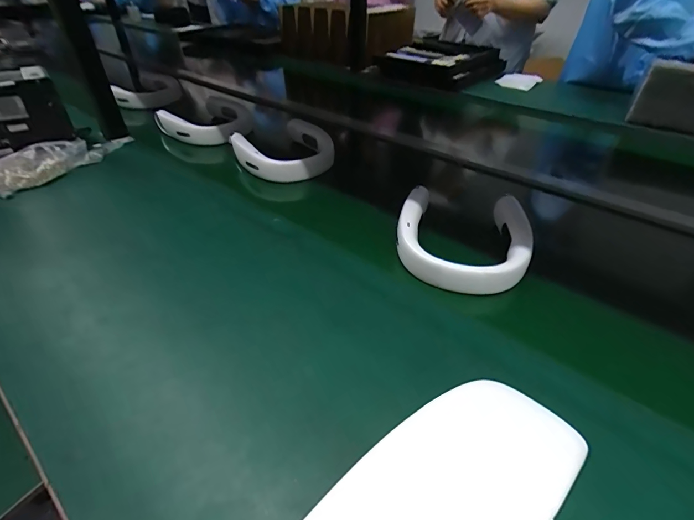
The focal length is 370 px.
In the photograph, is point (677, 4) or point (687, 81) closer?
point (687, 81)

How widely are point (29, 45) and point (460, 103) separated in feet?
5.472

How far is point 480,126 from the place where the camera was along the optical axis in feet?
5.553

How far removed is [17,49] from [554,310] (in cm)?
191.0

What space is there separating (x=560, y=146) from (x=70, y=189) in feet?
4.856

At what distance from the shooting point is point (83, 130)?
2.567 feet

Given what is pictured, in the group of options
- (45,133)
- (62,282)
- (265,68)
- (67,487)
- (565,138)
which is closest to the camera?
(67,487)

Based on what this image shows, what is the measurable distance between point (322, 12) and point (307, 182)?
115.7cm

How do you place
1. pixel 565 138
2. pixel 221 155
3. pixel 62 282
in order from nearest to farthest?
pixel 62 282 → pixel 221 155 → pixel 565 138

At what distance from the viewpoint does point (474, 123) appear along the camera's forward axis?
5.516ft

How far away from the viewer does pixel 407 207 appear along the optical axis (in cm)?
55.8

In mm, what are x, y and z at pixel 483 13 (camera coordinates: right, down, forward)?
(507, -915, 1366)

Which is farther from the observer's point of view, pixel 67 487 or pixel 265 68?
pixel 265 68

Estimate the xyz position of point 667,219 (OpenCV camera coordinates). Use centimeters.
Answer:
(59.6, -7.5, 68.6)

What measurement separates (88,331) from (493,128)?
173.7 centimetres

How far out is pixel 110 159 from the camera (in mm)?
744

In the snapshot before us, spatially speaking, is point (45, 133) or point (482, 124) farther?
point (482, 124)

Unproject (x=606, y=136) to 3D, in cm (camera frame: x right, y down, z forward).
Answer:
(86.2, -40.9, 122.8)

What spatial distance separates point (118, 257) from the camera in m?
0.537

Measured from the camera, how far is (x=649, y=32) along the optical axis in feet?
3.411

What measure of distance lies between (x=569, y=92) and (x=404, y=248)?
1.315 m

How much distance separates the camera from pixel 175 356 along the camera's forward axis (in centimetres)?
39.9

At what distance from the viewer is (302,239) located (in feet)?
1.854
